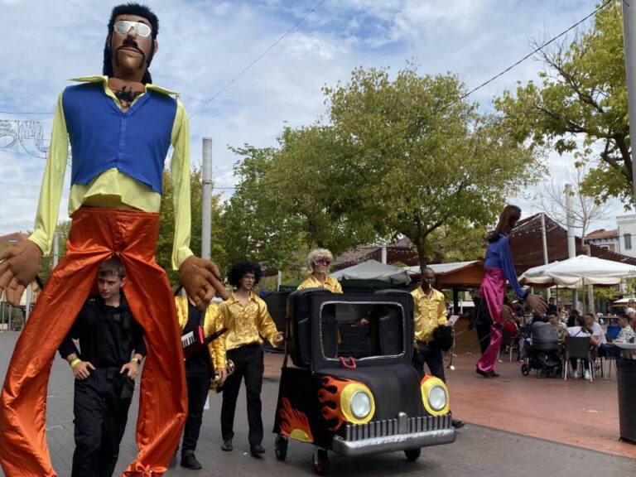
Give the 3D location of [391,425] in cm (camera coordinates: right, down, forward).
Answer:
(61, 155, 542)

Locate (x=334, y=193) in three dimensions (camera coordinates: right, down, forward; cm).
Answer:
(50, -134, 1933)

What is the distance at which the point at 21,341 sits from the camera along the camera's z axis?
3752 mm

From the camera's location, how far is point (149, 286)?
401 centimetres

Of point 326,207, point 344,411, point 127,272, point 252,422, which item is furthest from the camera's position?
point 326,207

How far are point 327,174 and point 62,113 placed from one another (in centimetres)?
1541

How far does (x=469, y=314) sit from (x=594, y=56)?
818 centimetres

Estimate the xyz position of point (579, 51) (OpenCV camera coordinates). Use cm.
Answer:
(537, -384, 1341)

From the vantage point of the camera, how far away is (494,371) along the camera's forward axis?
13594 mm

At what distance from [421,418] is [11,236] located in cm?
7338

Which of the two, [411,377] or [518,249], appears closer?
[411,377]

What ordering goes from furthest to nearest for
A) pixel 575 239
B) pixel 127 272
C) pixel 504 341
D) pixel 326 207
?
1. pixel 575 239
2. pixel 326 207
3. pixel 504 341
4. pixel 127 272

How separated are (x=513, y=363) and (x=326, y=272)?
10309 mm

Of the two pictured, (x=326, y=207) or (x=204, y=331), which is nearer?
(x=204, y=331)

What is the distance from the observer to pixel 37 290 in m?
4.11

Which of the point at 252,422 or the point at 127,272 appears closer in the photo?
the point at 127,272

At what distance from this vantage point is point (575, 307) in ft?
74.3

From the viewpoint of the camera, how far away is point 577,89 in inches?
523

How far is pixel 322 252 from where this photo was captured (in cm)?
701

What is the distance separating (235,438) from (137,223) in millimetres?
4044

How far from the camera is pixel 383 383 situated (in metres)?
5.52

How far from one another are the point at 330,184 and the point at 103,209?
15846mm

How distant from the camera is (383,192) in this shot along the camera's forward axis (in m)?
17.6
